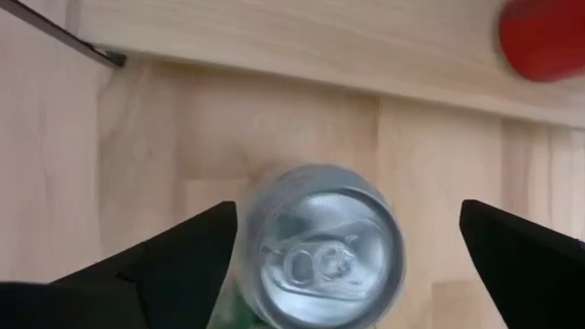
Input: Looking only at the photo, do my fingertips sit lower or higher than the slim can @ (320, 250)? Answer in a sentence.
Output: In the photo, the fingertips appear higher than the slim can @ (320, 250).
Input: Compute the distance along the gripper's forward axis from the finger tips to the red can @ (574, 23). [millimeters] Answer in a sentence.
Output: Only counting the approach direction, the red can @ (574, 23) is forward of the fingertip plane by 83 millimeters.
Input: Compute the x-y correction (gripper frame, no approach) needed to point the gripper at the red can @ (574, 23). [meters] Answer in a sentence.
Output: The sideways and vertical offset from the gripper's axis to the red can @ (574, 23) is 0.118 meters right and 0.061 meters up.
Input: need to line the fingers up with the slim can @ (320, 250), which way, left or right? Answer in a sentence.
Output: Compared with the jaws, the slim can @ (320, 250) is off to the left.
